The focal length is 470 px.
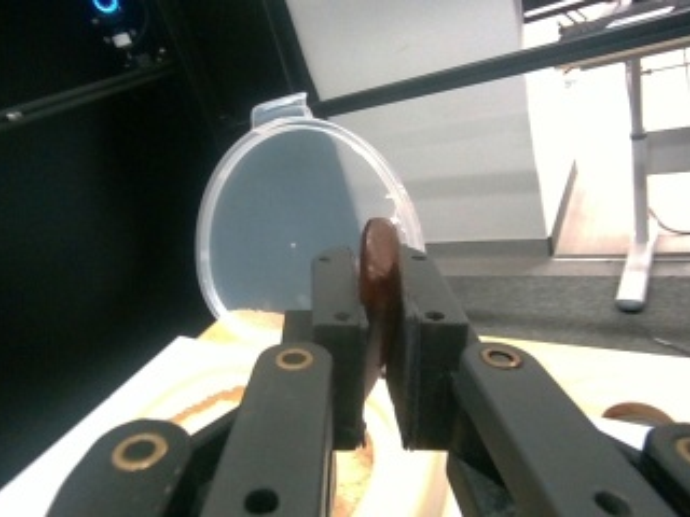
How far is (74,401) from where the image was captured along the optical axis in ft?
3.667

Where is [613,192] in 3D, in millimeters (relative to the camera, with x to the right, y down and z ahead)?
(1123, -276, 1998)

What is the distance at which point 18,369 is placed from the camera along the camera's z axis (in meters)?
1.013

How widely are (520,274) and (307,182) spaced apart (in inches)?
61.70

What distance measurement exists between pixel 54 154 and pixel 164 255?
379 millimetres

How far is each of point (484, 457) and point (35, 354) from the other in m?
1.231

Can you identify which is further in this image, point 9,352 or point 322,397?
point 9,352

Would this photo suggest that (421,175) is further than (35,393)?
Yes

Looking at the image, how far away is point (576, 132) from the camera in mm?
2120

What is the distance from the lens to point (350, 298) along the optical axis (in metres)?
0.088

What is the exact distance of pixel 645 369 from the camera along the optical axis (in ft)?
1.329

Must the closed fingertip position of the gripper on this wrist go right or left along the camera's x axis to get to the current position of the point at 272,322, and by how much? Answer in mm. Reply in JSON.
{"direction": "left", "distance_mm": 49}

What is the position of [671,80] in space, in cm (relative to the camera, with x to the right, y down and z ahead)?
(108.3, -59.1, 158.6)

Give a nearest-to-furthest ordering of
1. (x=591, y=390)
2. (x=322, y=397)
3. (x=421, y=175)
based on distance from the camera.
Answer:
(x=322, y=397), (x=591, y=390), (x=421, y=175)

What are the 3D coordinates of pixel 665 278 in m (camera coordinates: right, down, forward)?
(0.971, 0.062, 1.452)

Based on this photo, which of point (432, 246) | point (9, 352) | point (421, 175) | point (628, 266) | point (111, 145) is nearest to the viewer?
point (9, 352)

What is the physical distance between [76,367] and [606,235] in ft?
5.797

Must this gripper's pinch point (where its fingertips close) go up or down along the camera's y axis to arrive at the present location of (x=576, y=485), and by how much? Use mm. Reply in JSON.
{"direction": "down", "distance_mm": 17}

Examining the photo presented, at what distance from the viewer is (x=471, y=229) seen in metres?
1.859

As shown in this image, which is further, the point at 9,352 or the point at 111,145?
the point at 111,145

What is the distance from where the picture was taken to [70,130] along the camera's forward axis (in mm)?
1095

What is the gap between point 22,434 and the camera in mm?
1026

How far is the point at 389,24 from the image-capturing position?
4.872 feet

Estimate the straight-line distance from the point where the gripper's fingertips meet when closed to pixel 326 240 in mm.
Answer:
144

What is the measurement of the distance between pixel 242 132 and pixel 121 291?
59.3 centimetres

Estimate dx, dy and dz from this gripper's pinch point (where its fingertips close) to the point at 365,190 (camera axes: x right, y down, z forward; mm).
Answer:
(5, -40, 119)

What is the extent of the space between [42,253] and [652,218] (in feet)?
6.281
